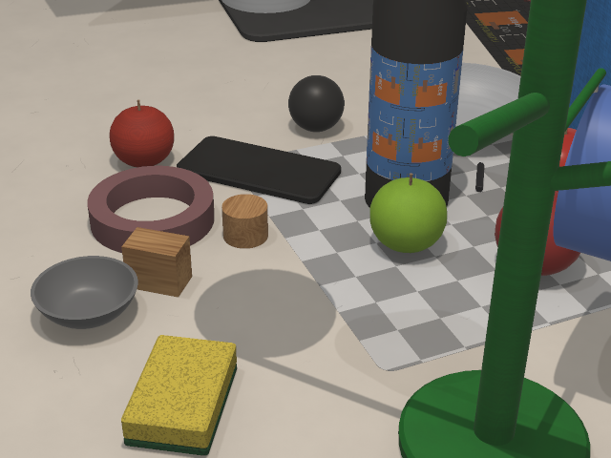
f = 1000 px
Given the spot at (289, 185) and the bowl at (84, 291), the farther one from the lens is the spot at (289, 185).
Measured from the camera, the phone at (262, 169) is 941 mm away.
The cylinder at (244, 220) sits 832 mm from the camera.
